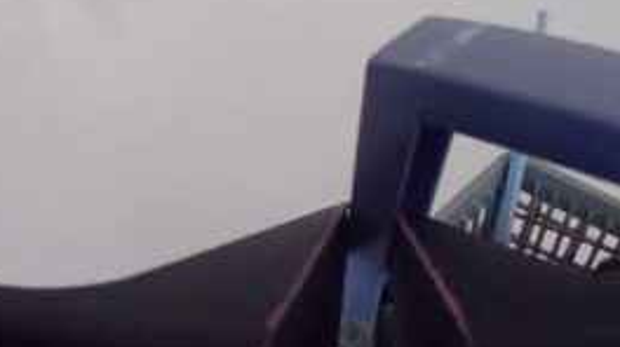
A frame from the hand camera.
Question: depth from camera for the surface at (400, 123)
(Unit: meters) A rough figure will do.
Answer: 0.08 meters

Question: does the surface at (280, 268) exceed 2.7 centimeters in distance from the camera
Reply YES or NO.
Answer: YES

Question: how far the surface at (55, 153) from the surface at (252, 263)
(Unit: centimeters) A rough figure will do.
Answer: 30 centimeters

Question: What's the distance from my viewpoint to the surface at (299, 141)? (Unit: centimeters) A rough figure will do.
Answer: 33 centimeters

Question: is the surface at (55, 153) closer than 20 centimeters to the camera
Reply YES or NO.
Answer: NO

